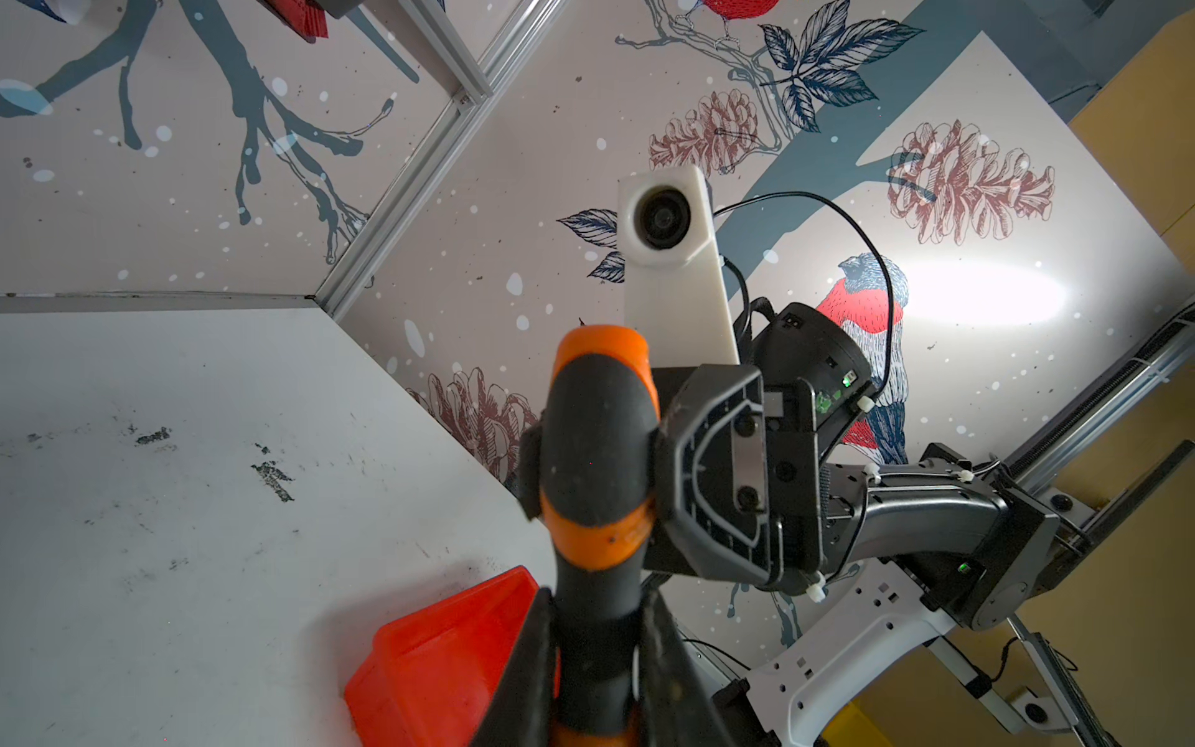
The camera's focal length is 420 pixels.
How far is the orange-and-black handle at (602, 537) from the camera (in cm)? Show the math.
Real size ≈ 1.9 cm
Edges: (552, 535), (647, 539)
Size in pixels = √((647 - 552)² + (539 - 535)²) = 95 px
Depth = focal length · real size / size in pixels = 420 · 1.9 / 95 = 8.4 cm
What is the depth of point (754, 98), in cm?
62.2
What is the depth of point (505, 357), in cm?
72.4
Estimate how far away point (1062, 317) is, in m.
0.614
